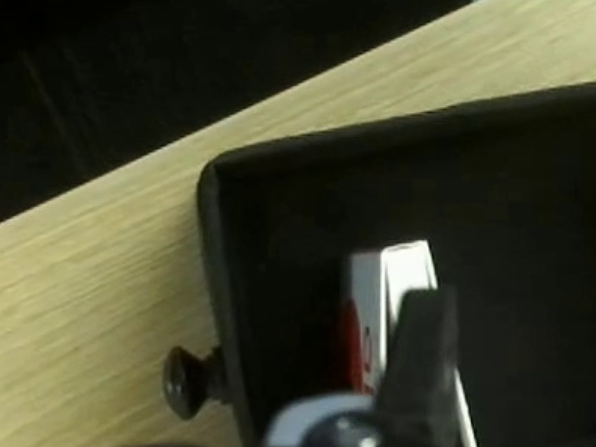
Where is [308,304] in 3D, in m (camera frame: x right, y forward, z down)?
(0.005, 0.403, 0.029)

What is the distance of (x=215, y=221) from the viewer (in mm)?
352

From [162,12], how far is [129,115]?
11.1 centimetres

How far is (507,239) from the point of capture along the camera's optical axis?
0.405 metres

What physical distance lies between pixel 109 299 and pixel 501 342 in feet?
0.451

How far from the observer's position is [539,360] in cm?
40.5

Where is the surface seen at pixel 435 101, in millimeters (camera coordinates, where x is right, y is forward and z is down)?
(50, 411, -45)

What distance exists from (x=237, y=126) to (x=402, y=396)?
29.0cm

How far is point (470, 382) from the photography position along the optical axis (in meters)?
0.404

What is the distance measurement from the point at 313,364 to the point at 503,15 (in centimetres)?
14.7

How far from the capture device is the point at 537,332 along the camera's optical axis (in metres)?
0.405

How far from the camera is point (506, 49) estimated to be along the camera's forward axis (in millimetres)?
412

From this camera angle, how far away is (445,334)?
142 millimetres

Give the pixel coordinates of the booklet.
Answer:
(406, 263)

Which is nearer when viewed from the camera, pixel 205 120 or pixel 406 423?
pixel 406 423

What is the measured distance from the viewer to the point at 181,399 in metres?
0.368
